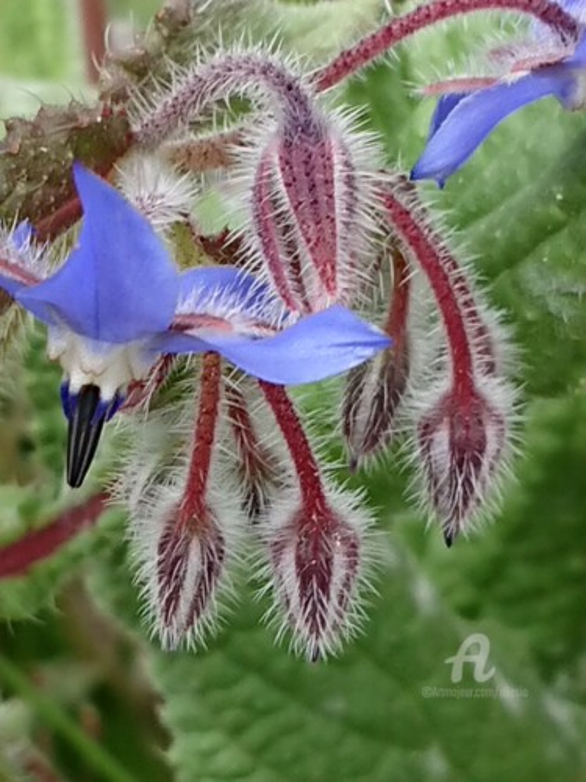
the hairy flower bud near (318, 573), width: ~7 mm
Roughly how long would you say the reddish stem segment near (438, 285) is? ~16 mm
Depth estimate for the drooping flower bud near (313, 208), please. ~168 mm
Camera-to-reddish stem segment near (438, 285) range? ~170 mm
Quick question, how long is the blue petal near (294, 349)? ~15 mm
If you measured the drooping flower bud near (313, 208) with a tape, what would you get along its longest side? ~16 mm
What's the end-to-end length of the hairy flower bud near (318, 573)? ~11 mm
